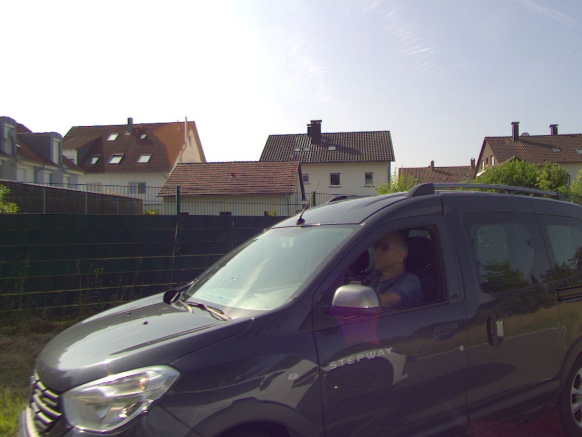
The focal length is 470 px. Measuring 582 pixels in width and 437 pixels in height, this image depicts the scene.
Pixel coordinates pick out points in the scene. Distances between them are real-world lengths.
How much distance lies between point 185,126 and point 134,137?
555cm

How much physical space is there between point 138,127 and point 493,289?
5306 centimetres

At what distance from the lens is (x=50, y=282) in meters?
6.24

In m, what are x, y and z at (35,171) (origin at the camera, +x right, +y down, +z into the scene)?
(-19.43, -3.41, 35.46)

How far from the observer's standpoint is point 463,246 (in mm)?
3575

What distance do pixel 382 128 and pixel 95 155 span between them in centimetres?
3018

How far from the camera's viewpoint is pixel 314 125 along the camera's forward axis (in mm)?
48237

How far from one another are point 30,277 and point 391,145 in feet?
138

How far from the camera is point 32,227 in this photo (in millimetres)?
6116

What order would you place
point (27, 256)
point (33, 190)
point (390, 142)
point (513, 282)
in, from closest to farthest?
point (513, 282) → point (27, 256) → point (33, 190) → point (390, 142)

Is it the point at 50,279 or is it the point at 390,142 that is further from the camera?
the point at 390,142

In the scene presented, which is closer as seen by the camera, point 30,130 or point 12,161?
point 12,161

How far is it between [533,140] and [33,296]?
52.9 meters

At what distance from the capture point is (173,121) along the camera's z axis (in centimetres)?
5241

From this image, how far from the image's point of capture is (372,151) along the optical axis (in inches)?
1757

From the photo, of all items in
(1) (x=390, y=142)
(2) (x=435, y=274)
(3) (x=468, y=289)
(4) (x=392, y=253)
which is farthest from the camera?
(1) (x=390, y=142)

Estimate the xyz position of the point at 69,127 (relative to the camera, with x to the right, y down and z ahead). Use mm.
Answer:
(-25604, -10103, 53712)

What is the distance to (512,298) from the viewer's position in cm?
312

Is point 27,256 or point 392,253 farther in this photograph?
point 27,256

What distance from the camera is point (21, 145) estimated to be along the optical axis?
3511cm

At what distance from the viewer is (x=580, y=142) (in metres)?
48.4

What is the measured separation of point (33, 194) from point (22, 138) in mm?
17684

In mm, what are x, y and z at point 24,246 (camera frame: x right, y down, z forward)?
(-3479, 350, 6064)
